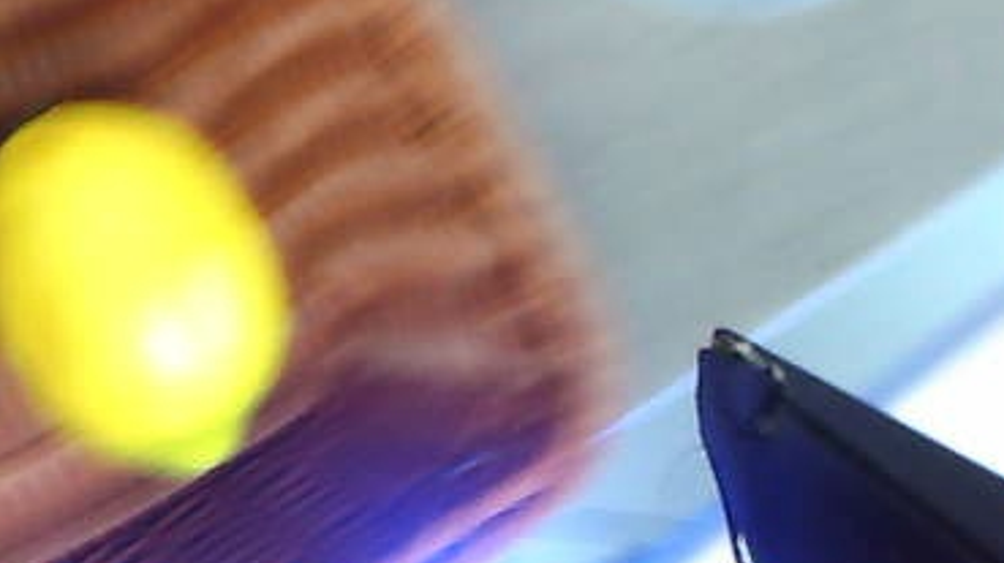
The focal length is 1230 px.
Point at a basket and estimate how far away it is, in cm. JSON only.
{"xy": [330, 156], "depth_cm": 30.7}
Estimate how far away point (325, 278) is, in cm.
31.7
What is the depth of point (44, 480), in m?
0.280
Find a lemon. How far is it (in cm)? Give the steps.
Location: (126, 284)
Endpoints: (24, 125), (237, 444)
Span in the image = √((237 - 24)² + (444 - 125)²) = 384 px
True span ≈ 7.8 cm
Depth = focal length · true span / span in the image = 1230 · 7.8 / 384 = 25.0 cm
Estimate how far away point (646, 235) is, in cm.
37.5
